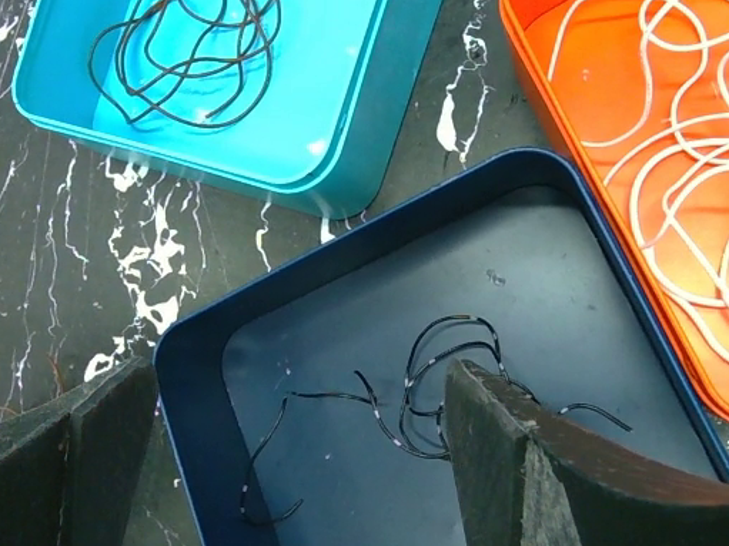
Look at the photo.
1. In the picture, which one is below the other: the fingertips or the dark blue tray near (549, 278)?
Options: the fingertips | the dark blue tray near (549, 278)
the fingertips
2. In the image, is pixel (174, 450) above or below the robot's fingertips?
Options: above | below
below
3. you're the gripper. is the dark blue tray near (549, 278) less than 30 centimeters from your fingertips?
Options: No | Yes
Yes
